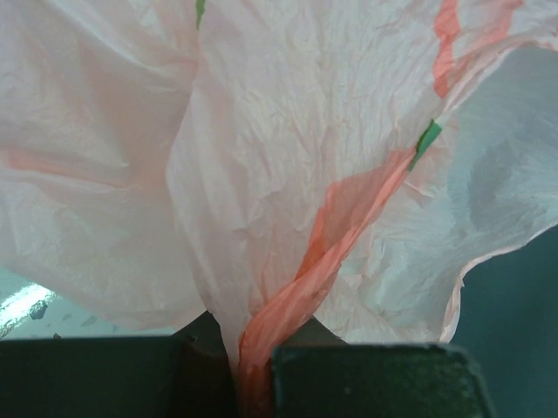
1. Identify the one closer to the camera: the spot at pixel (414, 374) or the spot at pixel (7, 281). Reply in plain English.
The spot at pixel (414, 374) is in front.
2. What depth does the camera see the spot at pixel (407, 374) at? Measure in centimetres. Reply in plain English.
Approximately 3.5 cm.
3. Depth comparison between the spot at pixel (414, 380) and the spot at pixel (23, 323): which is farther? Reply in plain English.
It would be the spot at pixel (23, 323).
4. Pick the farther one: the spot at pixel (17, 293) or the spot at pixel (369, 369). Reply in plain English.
The spot at pixel (17, 293) is further.
